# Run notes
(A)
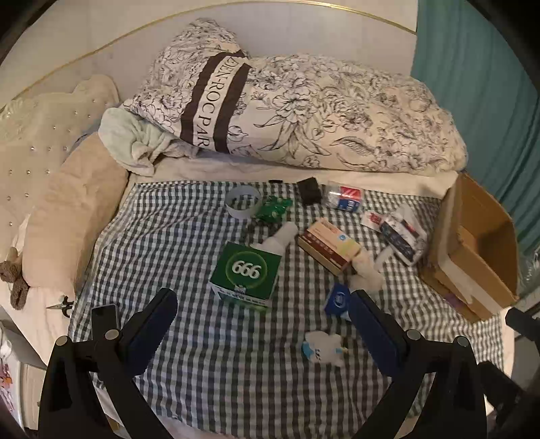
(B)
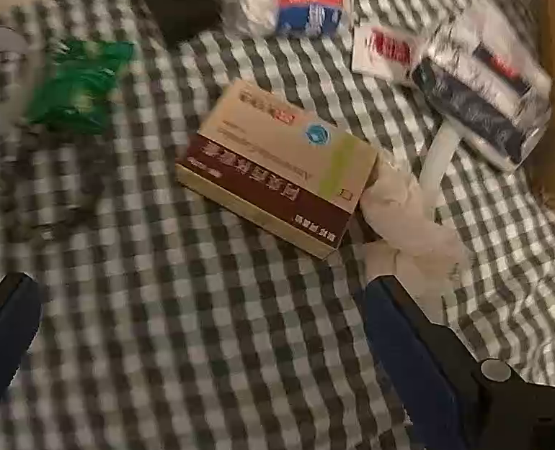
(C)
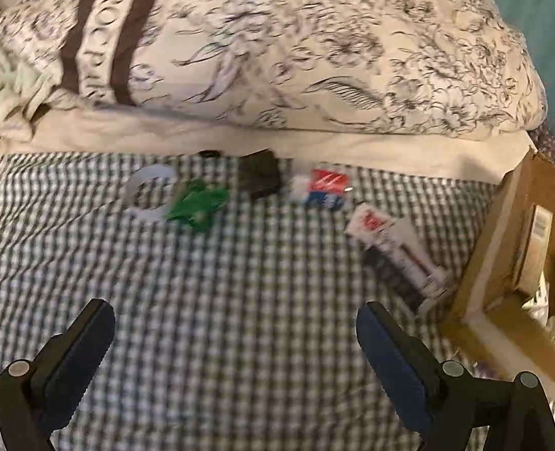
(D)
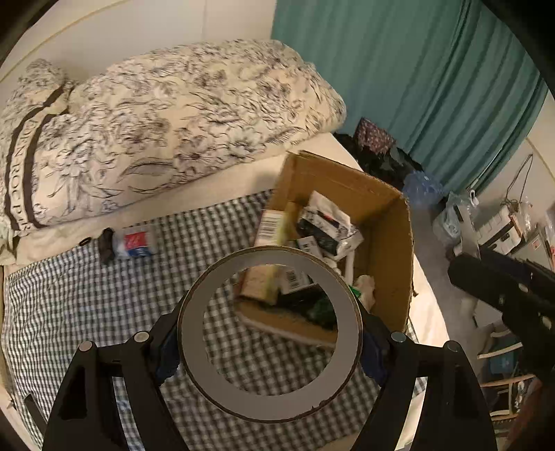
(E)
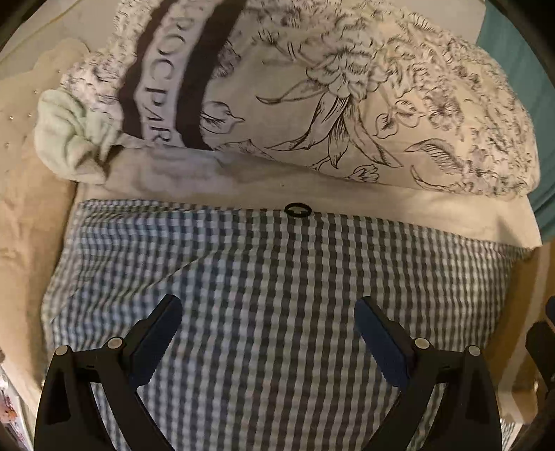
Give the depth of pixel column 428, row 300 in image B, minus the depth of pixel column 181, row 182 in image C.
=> -17.8 cm
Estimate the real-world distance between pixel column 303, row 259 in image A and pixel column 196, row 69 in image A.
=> about 66.1 cm
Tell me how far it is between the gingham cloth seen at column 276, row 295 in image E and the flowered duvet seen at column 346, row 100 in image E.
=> about 24.9 cm
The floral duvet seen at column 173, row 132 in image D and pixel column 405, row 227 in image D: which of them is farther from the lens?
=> the floral duvet seen at column 173, row 132 in image D
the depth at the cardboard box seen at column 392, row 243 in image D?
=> about 35.7 cm
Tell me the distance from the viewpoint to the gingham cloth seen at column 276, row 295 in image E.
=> about 25.9 cm
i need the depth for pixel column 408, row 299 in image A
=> about 33.9 cm
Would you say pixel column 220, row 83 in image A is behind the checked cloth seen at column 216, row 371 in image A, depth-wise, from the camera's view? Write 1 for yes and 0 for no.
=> 1
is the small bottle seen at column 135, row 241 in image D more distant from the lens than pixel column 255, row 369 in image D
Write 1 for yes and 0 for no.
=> 1
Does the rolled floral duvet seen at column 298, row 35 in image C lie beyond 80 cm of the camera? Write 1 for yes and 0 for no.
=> 0
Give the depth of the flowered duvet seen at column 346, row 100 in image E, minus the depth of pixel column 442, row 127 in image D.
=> -128.8 cm
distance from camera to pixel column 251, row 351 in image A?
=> about 32.0 cm
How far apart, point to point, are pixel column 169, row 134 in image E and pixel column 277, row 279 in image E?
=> about 22.8 cm
